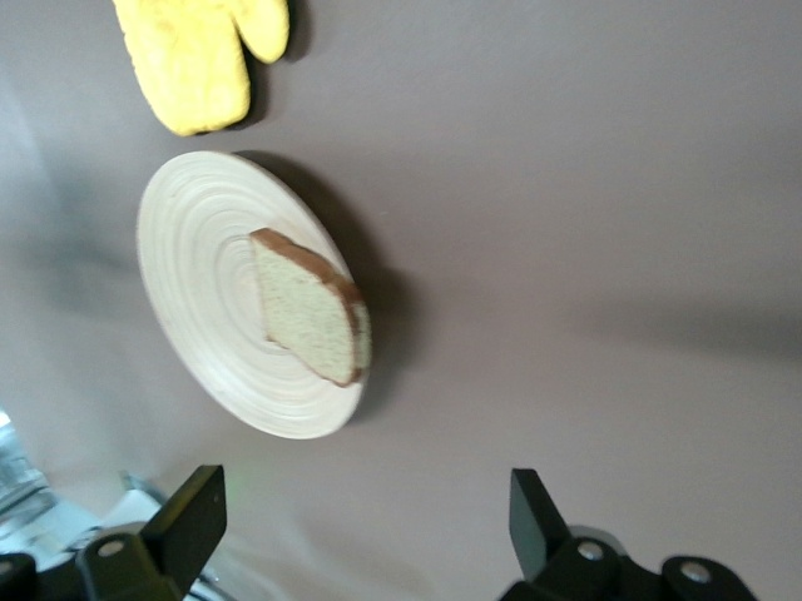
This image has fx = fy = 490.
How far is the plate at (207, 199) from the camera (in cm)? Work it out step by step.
Actual size ≈ 28.8 cm
Edge pixels: (172, 159), (334, 430)
Size in pixels = √((334 − 172)² + (430 − 159)²) = 316 px
Distance from the camera = focal length × actual size / size in pixels = 490 × 28.8 / 316 = 44.7 cm
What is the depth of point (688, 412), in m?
0.325
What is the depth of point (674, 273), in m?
0.296
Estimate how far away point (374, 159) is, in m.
0.371
